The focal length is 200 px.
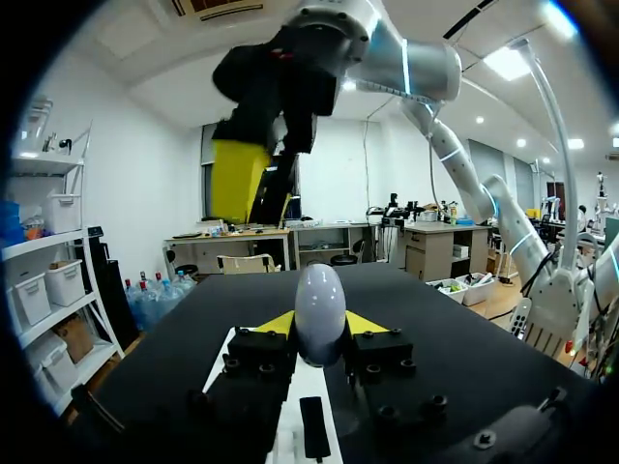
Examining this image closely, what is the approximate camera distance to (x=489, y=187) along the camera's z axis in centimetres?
47.3

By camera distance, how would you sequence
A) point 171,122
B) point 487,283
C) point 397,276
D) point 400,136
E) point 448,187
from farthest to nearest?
point 448,187
point 400,136
point 171,122
point 487,283
point 397,276

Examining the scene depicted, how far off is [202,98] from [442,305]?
9.581ft

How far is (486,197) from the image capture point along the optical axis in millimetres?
484

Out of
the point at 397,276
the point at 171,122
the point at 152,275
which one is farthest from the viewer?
the point at 171,122

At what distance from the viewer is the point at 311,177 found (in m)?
2.90

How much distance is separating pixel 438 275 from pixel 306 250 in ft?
5.28

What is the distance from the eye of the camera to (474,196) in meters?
0.51

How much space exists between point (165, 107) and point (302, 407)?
3.10 m

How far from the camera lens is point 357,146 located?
289.6 cm

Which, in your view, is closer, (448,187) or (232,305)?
(232,305)

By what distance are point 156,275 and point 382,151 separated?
342.0cm

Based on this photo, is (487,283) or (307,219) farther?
(307,219)

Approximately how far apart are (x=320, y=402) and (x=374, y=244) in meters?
2.54

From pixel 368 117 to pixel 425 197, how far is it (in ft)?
5.10

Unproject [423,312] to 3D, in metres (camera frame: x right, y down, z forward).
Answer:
(0.214, 0.158, 0.359)

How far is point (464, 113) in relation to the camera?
6.992ft

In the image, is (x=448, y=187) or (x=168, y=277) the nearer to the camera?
(x=168, y=277)

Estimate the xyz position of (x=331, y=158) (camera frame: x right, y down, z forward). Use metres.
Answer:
(0.183, -1.166, 2.887)

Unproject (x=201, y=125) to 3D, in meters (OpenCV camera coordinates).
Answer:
(-1.871, -1.771, 2.502)

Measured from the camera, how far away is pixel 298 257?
2587mm

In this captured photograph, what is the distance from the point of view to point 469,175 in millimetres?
495

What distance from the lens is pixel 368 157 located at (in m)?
2.92
